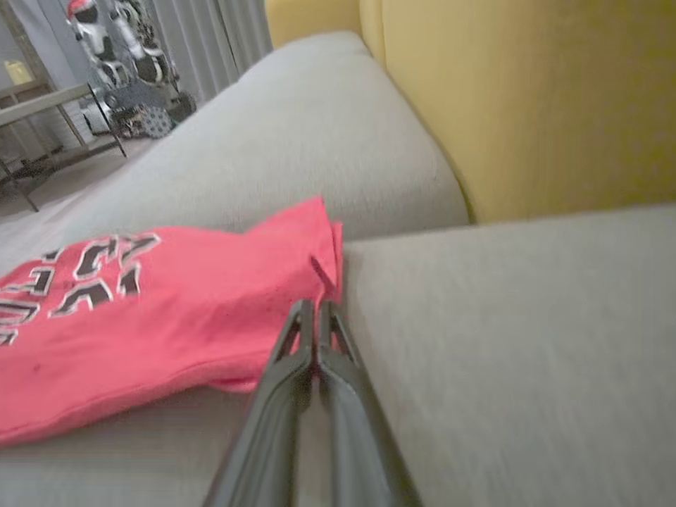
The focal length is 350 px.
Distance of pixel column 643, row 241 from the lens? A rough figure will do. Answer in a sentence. The depth is 8 in.
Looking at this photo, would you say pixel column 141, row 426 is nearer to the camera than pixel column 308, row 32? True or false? true
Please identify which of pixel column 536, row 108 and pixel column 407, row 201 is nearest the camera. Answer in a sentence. Pixel column 536, row 108 is nearer.
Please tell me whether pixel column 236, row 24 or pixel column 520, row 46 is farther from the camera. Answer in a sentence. Pixel column 236, row 24, it's more distant.
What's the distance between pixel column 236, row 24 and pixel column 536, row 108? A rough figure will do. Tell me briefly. About 133 in, straight-line.
